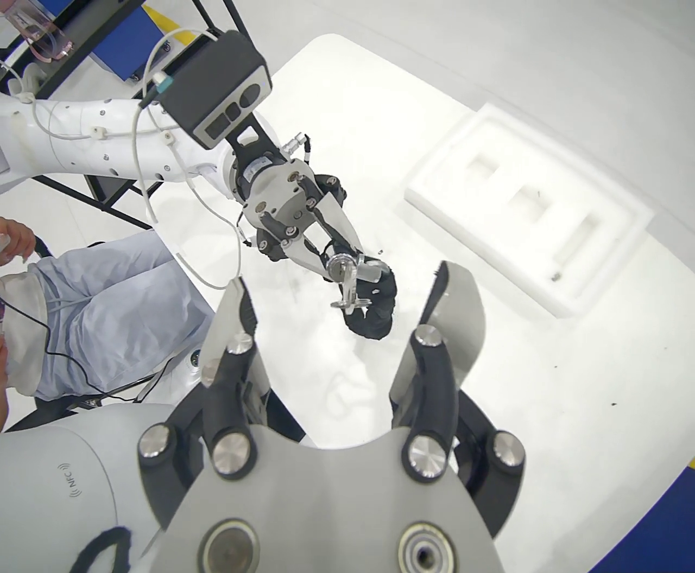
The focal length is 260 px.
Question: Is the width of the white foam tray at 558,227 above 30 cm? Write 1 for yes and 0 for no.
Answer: 0

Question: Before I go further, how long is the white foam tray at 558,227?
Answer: 31.9 cm.

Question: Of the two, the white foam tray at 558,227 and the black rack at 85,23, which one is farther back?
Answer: The black rack.

